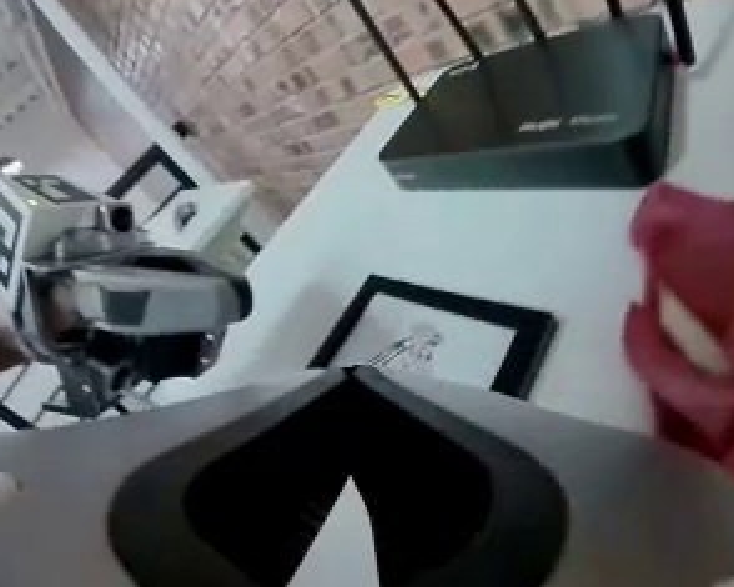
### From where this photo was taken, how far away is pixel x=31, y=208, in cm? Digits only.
16.6

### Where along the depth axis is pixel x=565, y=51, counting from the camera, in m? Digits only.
0.261

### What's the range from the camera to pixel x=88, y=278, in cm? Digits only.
18.6

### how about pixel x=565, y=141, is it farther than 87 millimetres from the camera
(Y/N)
Y

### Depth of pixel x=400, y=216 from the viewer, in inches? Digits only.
14.0

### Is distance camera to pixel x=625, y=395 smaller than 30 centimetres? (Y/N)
Y

